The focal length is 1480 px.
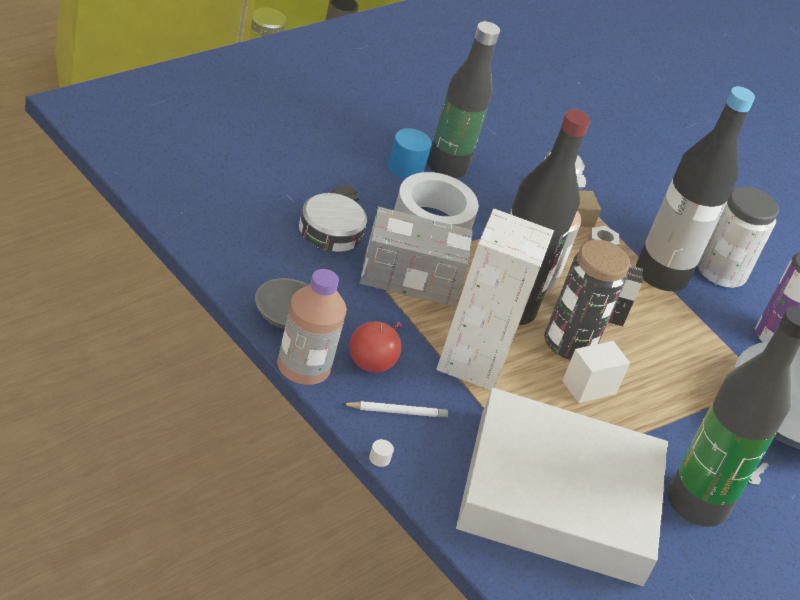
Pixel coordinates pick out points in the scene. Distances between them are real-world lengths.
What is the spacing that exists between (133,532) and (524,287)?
1.254m

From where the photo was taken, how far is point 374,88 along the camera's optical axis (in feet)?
7.242

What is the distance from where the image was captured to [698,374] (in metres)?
1.888

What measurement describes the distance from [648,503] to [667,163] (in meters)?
0.742

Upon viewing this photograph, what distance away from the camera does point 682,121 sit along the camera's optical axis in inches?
91.62

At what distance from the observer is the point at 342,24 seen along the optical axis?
2318 millimetres

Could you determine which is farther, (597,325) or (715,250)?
(715,250)

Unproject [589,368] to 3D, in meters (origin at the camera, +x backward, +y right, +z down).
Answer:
(-1.769, 0.227, 0.082)

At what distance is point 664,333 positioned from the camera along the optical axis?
1933 mm

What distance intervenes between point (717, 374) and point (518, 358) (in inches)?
10.54

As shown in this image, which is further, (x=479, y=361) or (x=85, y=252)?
(x=85, y=252)

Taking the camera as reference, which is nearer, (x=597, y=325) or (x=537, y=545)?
(x=537, y=545)

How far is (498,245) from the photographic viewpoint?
1.659 meters

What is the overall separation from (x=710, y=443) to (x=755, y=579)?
0.548 ft

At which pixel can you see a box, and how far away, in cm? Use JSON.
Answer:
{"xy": [493, 298], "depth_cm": 169.6}

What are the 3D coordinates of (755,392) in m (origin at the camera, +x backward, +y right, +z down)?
(-1.572, 0.378, 0.098)

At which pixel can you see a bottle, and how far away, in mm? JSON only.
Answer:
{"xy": [465, 107], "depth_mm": 2004}

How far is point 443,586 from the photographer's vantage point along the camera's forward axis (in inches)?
107.67

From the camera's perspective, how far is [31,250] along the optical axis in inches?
124.05
